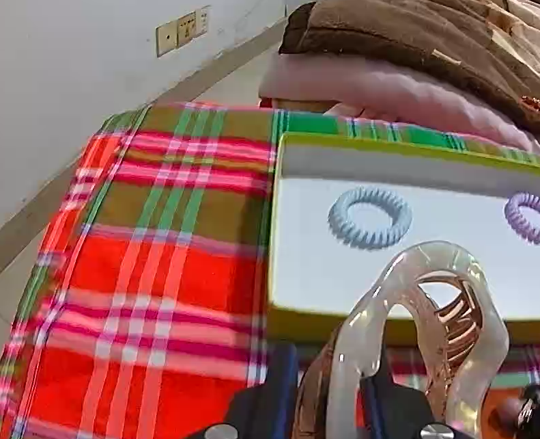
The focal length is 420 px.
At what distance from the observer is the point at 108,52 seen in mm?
941

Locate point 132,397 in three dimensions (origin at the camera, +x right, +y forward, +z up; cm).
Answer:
(-7.1, 18.7, -8.6)

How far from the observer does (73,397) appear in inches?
7.25

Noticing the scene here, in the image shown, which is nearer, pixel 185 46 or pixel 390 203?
pixel 390 203

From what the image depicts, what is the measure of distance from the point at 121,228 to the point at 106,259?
2.7 centimetres

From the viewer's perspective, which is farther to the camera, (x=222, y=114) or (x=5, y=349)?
(x=222, y=114)

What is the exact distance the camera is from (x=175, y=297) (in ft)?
0.756

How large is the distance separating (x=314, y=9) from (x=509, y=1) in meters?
0.749

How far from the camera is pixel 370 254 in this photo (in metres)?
0.264

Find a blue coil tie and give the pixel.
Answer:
(368, 218)

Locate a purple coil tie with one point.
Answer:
(535,218)

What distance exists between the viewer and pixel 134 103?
43.70 inches

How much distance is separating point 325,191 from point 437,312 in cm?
19.3

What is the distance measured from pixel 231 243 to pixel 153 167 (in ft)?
0.319

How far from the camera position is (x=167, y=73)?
3.896 ft

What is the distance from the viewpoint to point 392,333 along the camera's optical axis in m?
0.204

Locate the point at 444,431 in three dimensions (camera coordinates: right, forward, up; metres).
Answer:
(0.034, 0.070, -0.042)

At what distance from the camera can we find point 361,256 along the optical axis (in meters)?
0.262

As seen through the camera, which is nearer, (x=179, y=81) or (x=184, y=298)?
(x=184, y=298)
